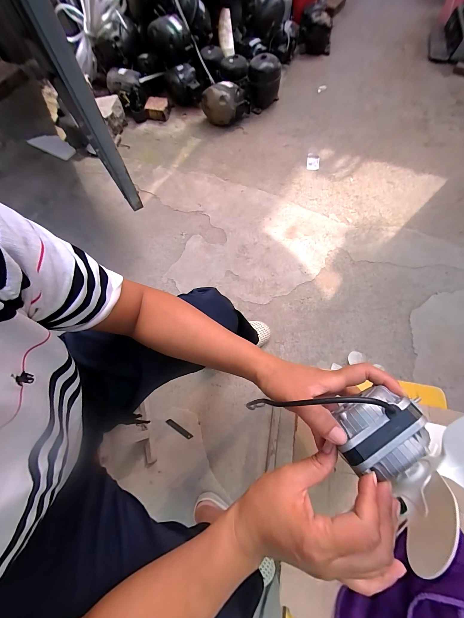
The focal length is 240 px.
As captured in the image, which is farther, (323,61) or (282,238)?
(323,61)

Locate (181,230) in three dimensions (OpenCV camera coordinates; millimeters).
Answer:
(-224, -348, 1059)

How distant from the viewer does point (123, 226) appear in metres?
1.103

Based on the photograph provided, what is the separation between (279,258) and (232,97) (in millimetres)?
828

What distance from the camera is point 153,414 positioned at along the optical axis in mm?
791

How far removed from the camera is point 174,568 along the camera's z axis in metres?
0.236

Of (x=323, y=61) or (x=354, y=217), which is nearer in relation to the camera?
(x=354, y=217)

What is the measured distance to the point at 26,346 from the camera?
0.688 feet

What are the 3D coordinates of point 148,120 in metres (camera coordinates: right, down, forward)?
(-0.451, -1.020, 1.292)

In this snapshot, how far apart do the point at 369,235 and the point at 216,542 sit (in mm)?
1136

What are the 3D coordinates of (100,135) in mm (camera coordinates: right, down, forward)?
(-347, -458, 630)

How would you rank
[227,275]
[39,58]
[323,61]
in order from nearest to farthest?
[227,275] → [39,58] → [323,61]

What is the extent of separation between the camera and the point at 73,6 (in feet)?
3.458

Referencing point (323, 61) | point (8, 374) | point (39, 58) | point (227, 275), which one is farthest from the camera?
point (323, 61)

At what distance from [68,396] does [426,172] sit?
62.19 inches

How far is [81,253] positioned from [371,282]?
39.01 inches

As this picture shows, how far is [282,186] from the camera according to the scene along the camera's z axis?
1.141 m

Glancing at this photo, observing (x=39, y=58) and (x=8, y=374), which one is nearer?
(x=8, y=374)

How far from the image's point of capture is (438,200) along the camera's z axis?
1072 millimetres

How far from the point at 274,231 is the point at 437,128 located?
1047 millimetres

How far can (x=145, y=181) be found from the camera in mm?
1196

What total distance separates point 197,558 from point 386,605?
0.249 meters

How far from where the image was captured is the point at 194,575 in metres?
0.220
